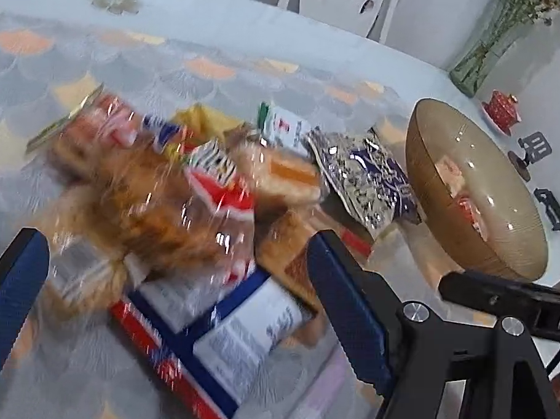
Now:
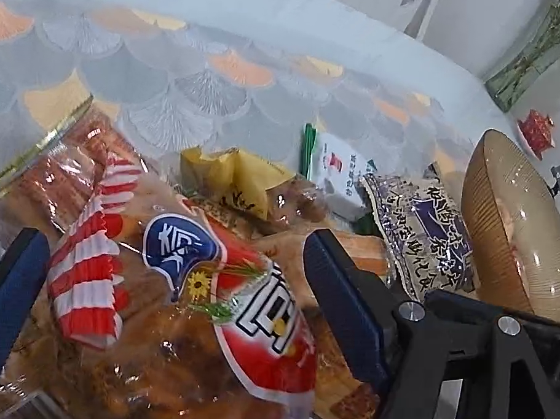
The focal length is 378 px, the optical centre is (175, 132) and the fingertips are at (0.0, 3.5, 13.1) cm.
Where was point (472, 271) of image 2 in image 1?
[413, 202]
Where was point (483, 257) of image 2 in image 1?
[431, 199]
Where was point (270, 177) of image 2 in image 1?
[226, 124]
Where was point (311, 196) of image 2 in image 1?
[260, 139]
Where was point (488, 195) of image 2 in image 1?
[424, 146]
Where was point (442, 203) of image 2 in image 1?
[376, 149]
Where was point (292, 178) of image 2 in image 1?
[241, 124]
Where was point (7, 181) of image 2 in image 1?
[53, 131]
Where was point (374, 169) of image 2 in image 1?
[317, 130]
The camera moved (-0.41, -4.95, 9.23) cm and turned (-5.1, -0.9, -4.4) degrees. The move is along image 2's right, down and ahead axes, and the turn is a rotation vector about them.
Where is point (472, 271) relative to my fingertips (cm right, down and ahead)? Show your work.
In image 1: (413, 202)
Lens distortion: too large to triangulate
Estimated depth ~ 21.0 cm
Right of the camera ~ 23.0 cm
Down from the camera ~ 10.8 cm
Offset = (right, down, depth) - fingertips = (23.0, 10.8, 21.0) - (0.0, 3.5, 13.1) = (23.0, 7.3, 7.9) cm
Would the fingertips close on that exact spot? no
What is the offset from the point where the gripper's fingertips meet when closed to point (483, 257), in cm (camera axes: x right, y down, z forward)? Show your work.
In image 1: (431, 199)
Lens distortion: too large to triangulate
Estimated depth ~ 21.2 cm
Right of the camera ~ 24.4 cm
Down from the camera ~ 9.9 cm
Offset = (right, down, depth) - fingertips = (24.4, 9.9, 21.2) - (0.0, 3.5, 13.1) = (24.4, 6.4, 8.1) cm
Would the fingertips close on that exact spot? no
